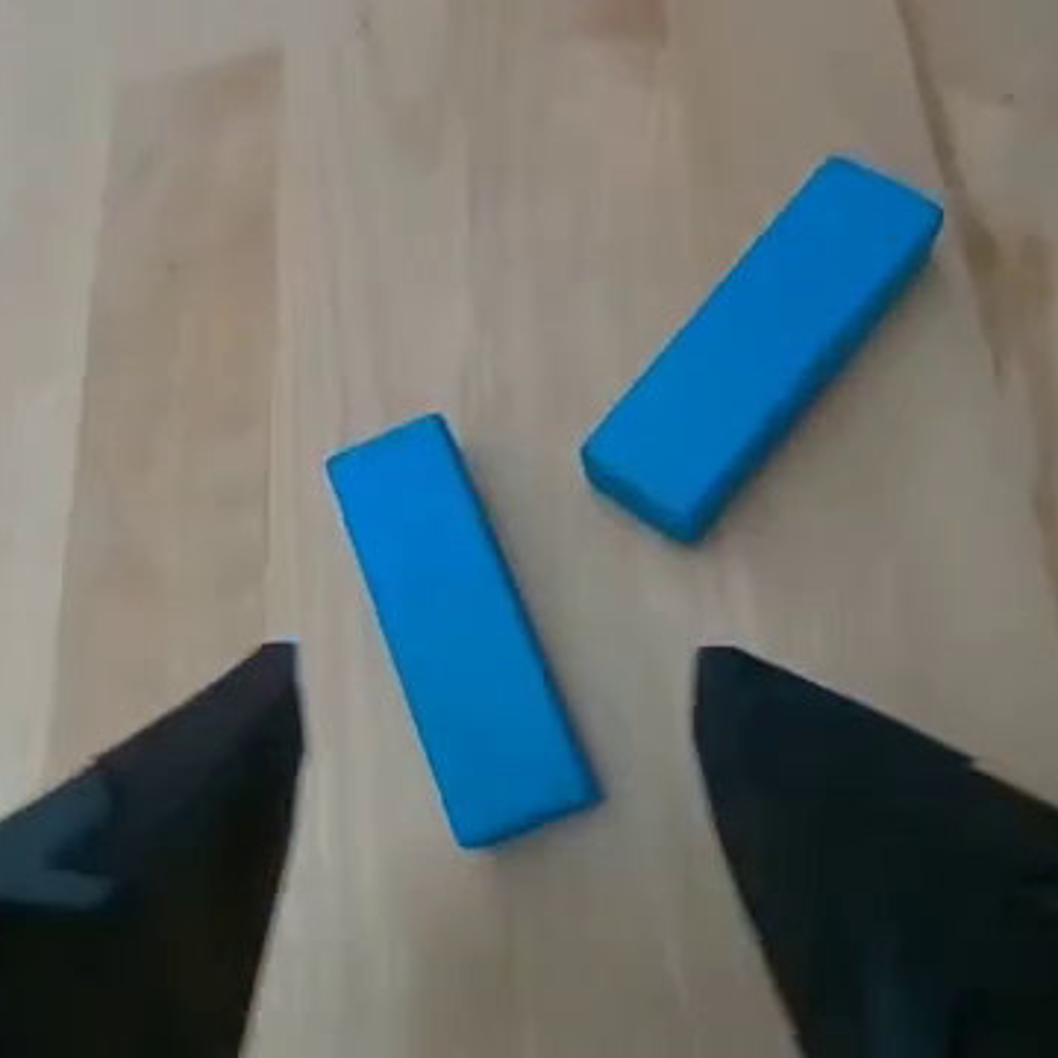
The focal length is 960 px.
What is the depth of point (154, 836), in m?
0.065
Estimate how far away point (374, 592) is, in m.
0.173
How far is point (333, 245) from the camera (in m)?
0.220
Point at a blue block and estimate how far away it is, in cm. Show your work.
Position in the image: (712, 407)
Endpoints: (627, 508), (897, 182)
Apparent size = √((897 − 627)² + (508 − 182)²) = 423 px
True size ≈ 7.8 cm
Depth = focal length × true size ÷ apparent size = 960 × 7.8 ÷ 423 = 17.7 cm
